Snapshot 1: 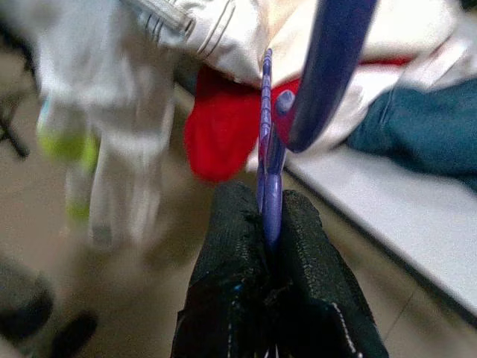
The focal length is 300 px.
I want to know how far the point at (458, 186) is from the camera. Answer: Roughly 280 mm.
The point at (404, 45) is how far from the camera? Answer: Roughly 339 mm.
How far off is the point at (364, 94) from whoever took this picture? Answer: Roughly 297 mm.
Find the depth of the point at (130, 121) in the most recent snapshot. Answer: Roughly 307 mm.
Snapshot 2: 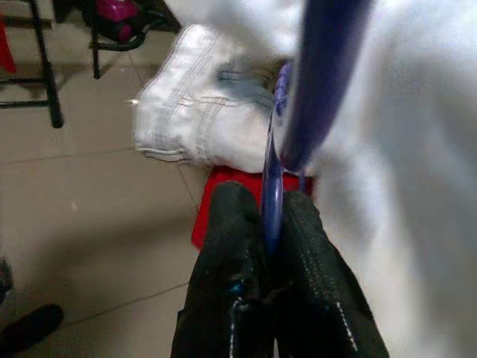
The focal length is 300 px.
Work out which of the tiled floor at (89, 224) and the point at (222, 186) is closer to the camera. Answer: The point at (222, 186).
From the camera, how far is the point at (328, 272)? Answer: Roughly 61 mm.
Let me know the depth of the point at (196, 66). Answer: Roughly 225 mm.
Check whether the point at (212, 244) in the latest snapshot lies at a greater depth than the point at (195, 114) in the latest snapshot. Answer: No.
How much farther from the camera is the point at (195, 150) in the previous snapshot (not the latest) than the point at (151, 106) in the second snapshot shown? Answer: 35 mm.
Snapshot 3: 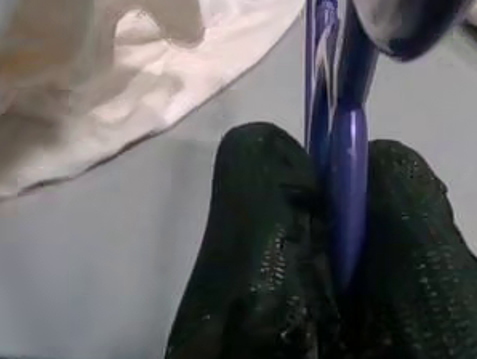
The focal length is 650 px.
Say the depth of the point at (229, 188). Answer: Roughly 74 mm.
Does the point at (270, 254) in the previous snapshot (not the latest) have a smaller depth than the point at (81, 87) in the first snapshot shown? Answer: Yes.
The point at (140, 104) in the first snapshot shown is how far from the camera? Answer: Roughly 294 mm.
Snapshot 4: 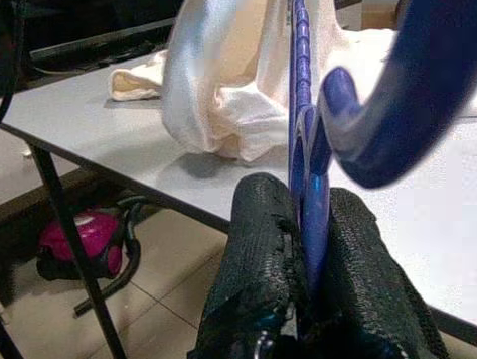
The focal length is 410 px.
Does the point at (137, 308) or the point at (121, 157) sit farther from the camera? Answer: The point at (137, 308).
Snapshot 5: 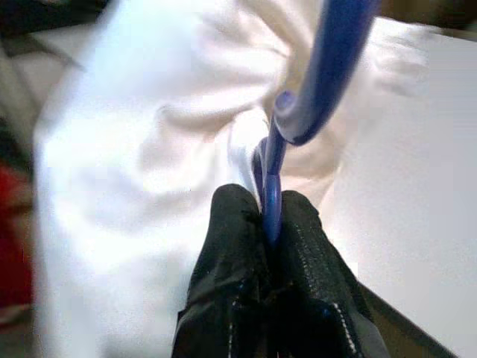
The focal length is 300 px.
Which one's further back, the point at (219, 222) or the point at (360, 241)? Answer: The point at (360, 241).
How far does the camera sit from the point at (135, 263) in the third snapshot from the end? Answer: Roughly 256 mm.
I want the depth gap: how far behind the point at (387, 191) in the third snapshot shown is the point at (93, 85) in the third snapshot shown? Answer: Roughly 263 mm.
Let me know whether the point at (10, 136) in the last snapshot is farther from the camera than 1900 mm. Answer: No.
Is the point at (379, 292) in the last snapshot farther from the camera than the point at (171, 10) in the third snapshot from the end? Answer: No.
